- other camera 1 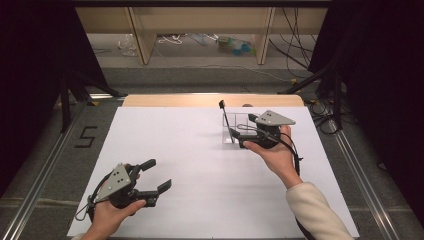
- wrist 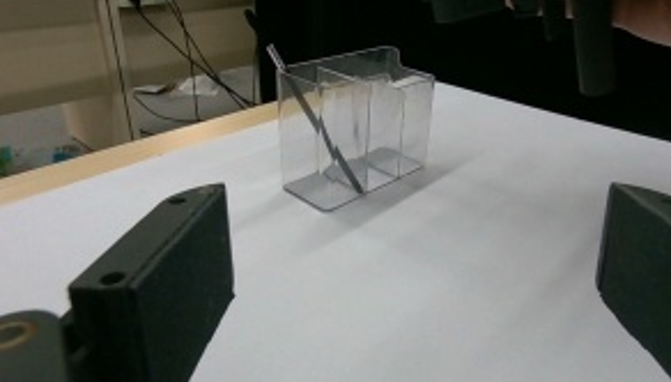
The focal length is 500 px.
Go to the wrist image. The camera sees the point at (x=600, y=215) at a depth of 39.5 cm.
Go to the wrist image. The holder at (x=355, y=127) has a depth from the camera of 37.2 cm.
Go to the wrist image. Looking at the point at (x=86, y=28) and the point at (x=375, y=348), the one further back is the point at (x=86, y=28).
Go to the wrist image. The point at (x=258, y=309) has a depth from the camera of 29.6 cm.
